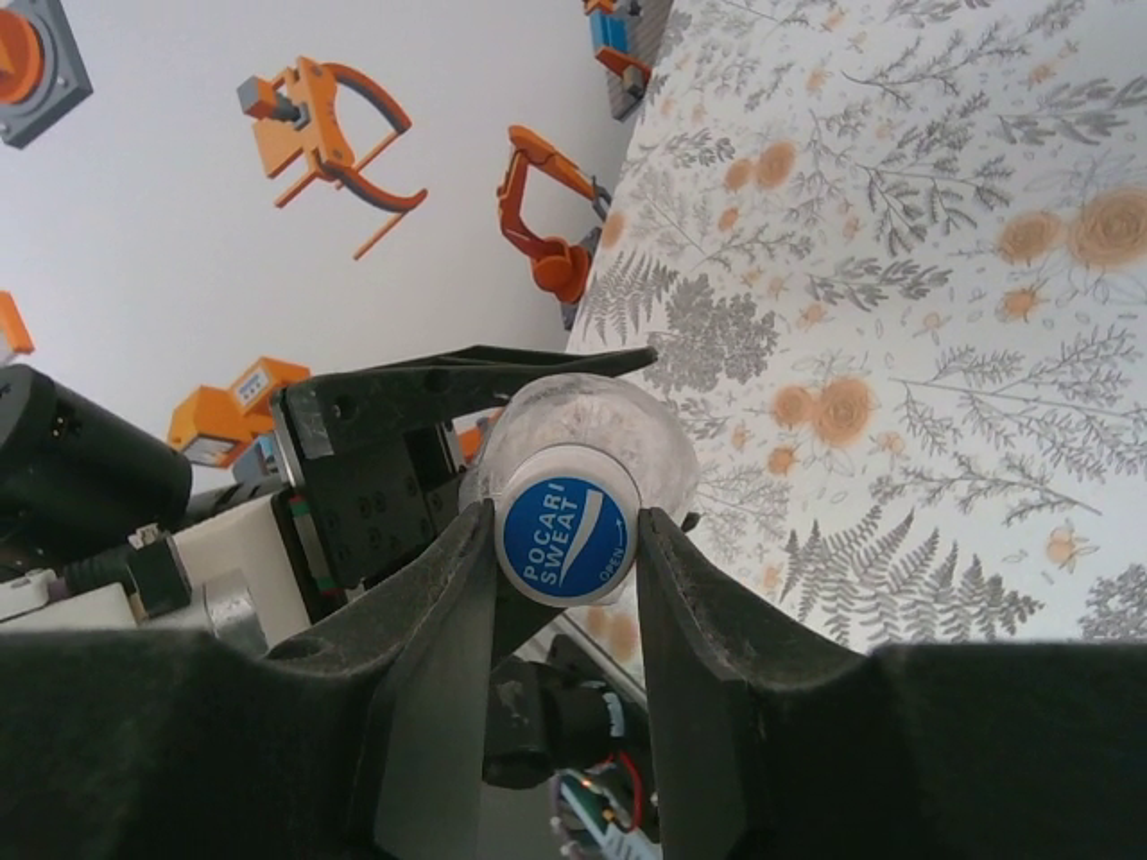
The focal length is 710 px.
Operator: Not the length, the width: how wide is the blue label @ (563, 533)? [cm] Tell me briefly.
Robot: That'd be about 2.1 cm.
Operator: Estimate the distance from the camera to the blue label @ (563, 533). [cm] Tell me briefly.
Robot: 13.7 cm from the camera.
